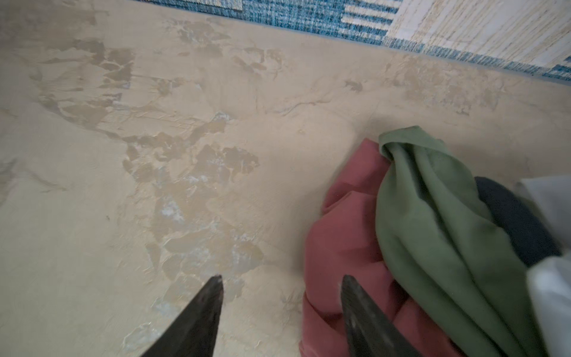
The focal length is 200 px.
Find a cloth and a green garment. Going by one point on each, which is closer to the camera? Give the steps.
Cloth: at (342, 246), depth ≈ 15.5 cm
Green garment: at (451, 258), depth ≈ 12.0 cm
Comparison: 12.0 < 15.5
Closer: green garment
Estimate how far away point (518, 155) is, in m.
0.233
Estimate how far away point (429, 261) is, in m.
0.121
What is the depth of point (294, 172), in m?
0.202
